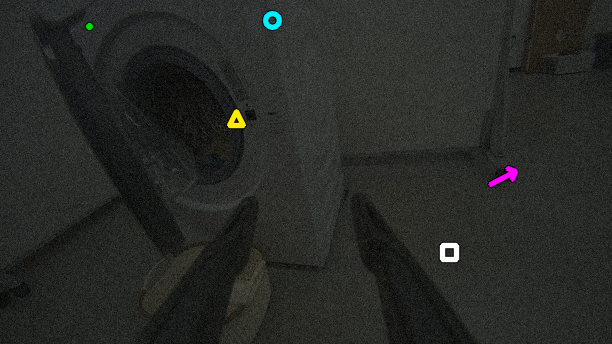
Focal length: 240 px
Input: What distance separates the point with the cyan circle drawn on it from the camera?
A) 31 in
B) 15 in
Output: B
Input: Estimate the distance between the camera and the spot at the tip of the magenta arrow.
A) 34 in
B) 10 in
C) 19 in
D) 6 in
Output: A
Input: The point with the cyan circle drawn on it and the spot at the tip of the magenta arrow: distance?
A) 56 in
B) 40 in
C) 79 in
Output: B
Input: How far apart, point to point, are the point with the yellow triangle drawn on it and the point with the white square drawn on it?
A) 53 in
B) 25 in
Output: B
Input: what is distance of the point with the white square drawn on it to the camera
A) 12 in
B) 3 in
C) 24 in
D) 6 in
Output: C
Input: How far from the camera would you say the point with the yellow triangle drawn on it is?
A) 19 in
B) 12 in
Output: A
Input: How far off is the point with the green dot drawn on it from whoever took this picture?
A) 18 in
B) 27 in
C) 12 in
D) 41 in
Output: A
